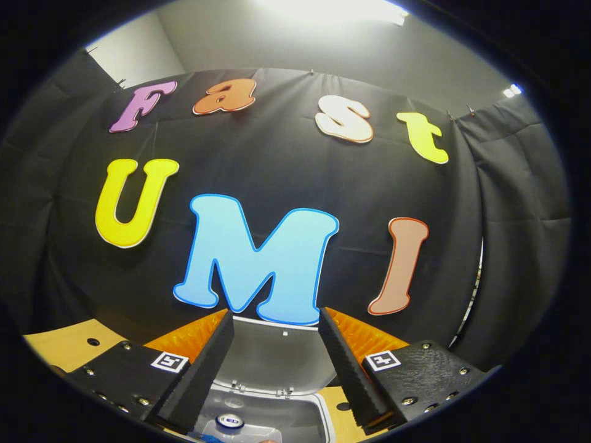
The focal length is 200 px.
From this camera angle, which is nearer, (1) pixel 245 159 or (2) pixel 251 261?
(2) pixel 251 261

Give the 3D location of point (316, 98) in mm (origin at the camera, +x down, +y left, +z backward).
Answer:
(-464, -82, -529)

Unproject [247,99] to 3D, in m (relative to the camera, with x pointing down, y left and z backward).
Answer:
(-0.453, 0.144, -0.506)

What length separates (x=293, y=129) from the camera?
1.590 feet

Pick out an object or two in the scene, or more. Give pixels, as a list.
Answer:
- can [229,423]
- open lid [274,357]
- open bin [304,415]

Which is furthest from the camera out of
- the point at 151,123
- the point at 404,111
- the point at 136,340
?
the point at 404,111

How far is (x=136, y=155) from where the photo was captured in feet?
1.42

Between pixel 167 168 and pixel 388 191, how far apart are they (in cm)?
59.2

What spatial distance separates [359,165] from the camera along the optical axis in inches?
18.59

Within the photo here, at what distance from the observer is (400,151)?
0.50m

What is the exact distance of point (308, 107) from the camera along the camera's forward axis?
512 millimetres

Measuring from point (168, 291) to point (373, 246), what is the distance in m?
0.52

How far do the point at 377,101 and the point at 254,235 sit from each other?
2.255 ft

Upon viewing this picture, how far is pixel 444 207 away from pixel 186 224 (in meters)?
0.73

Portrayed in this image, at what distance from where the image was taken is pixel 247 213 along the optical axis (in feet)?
1.38

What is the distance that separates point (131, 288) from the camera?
37.5 cm

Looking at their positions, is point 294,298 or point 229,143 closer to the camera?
point 294,298

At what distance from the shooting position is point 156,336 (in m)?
0.37
